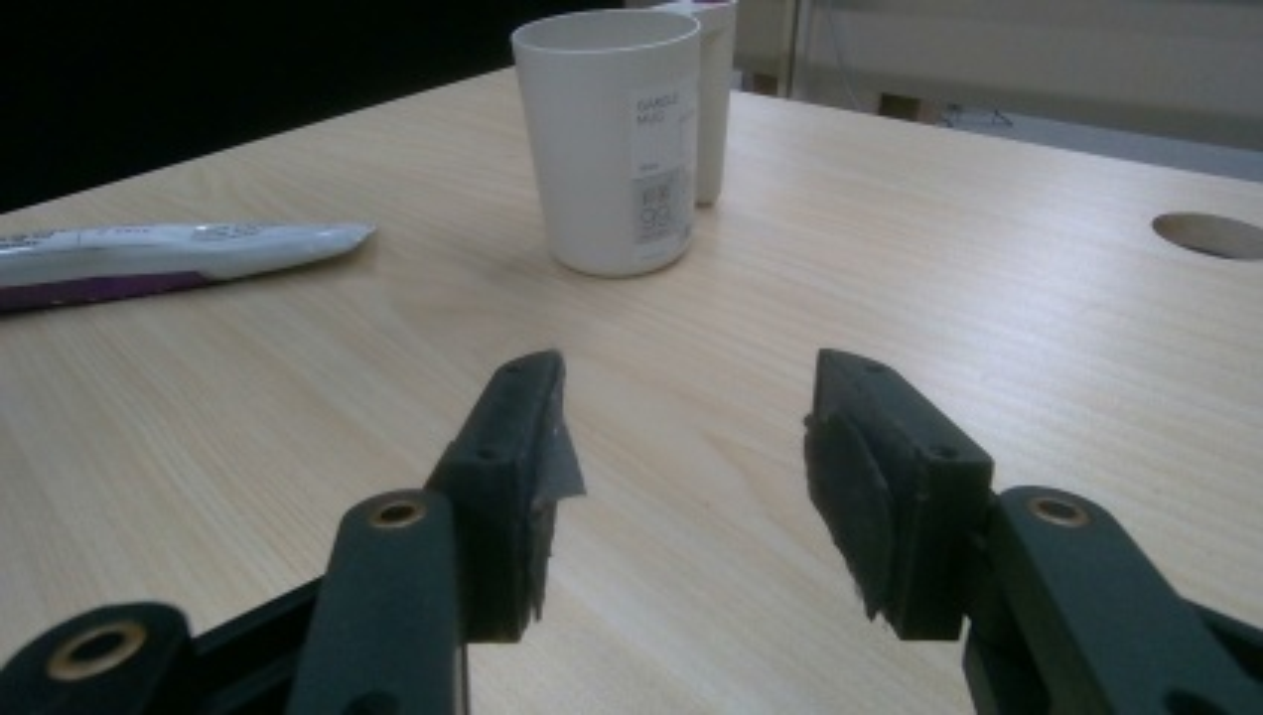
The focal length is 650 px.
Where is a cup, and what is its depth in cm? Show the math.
Location: (618, 141)
Edges: (531, 143), (695, 143)
Span in pixels = 695 - 531 = 164 px
Physical span: about 6.6 cm
Depth = focal length * physical span / span in pixels = 650 * 6.6 / 164 = 26.2 cm
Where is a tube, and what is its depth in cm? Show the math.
Location: (162, 251)
Edges: (182, 225), (189, 287)
Span in pixels = sqrt((189 - 182)^2 + (287 - 225)^2) = 62 px
Physical span: about 2.9 cm
Depth = focal length * physical span / span in pixels = 650 * 2.9 / 62 = 30.4 cm
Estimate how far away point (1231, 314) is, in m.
0.249
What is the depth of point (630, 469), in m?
0.200
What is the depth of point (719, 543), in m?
0.177
